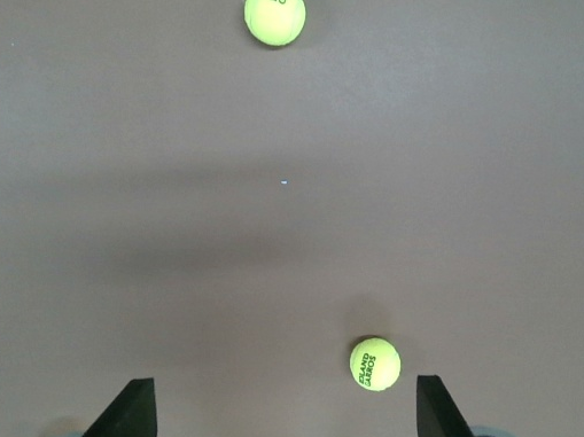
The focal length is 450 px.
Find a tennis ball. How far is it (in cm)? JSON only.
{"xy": [273, 5], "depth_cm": 47.5}
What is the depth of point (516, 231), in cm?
60.1
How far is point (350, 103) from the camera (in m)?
0.556
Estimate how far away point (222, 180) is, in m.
0.575
